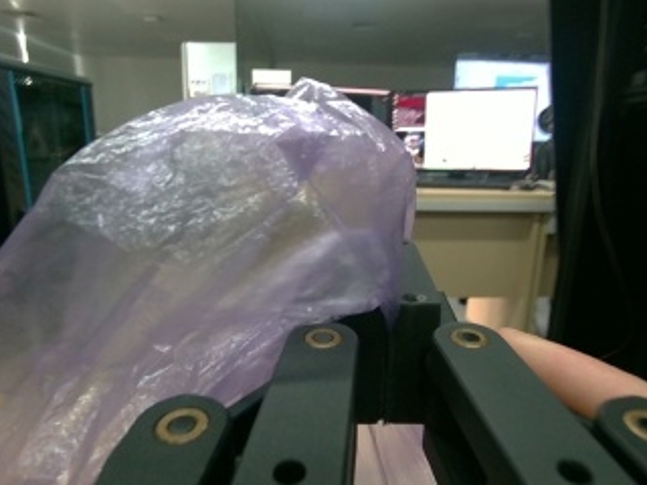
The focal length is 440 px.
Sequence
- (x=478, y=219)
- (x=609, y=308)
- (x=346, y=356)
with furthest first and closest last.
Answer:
(x=478, y=219), (x=609, y=308), (x=346, y=356)

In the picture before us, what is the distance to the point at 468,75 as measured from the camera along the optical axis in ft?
14.690

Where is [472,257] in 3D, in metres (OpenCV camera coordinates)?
(0.579, 0.059, 1.698)

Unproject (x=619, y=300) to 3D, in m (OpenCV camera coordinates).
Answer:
(0.824, 0.160, 1.194)

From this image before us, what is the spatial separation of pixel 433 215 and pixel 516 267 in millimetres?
410

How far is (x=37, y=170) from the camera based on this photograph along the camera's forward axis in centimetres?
152.3

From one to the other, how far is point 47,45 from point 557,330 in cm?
556.4

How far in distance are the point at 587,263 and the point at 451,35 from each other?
4.136 metres

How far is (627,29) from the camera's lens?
3.577ft

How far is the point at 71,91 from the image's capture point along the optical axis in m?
1.707

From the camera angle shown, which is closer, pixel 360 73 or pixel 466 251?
pixel 466 251

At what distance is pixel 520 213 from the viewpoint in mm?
1663

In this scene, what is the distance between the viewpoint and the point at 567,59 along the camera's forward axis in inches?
46.50

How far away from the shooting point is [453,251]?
1687 millimetres

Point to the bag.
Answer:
(201, 273)

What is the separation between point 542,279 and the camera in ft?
5.646

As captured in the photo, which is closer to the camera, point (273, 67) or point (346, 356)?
point (346, 356)

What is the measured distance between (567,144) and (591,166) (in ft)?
0.386
